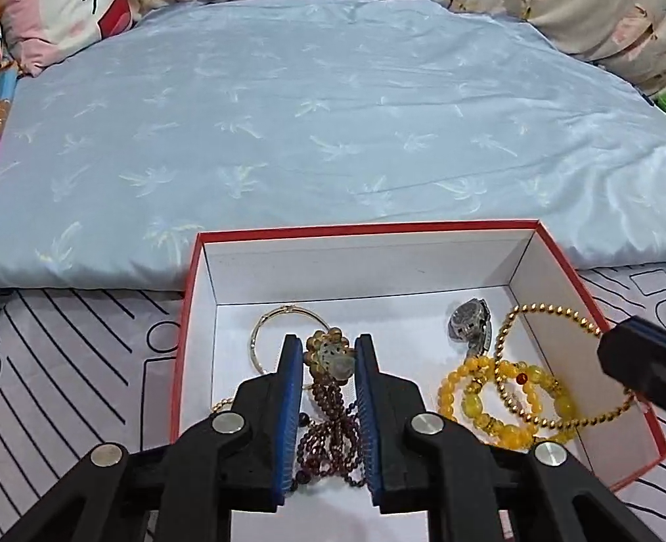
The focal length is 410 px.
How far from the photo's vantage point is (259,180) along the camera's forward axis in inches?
12.39

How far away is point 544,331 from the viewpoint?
0.256 m

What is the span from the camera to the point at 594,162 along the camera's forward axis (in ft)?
1.324

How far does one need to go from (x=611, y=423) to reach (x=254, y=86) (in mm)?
487

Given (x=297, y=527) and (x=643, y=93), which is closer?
(x=297, y=527)

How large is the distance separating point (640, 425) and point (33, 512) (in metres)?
0.248

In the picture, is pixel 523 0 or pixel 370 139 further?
pixel 523 0

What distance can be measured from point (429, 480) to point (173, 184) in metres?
0.293

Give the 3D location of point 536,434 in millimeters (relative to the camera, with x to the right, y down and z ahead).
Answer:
(124, 102, 211)

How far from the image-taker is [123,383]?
219 mm

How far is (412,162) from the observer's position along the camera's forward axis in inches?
13.90

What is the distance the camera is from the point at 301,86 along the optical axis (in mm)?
460

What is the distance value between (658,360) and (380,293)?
0.201 metres

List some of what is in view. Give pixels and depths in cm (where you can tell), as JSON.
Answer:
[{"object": "folded light blue quilt", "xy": [326, 108], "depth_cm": 41.8}, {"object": "thin gold bangle", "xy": [261, 332]}, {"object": "metal watch", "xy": [470, 320], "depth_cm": 25.8}, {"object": "purple bead bracelet", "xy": [326, 426]}, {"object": "gold bead necklace", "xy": [557, 310]}]

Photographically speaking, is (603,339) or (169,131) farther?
(169,131)

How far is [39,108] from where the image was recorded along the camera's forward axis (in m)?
0.394

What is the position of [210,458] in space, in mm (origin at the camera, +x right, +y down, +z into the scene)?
(-23, 37, 70)

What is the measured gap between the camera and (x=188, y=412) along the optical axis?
0.168m
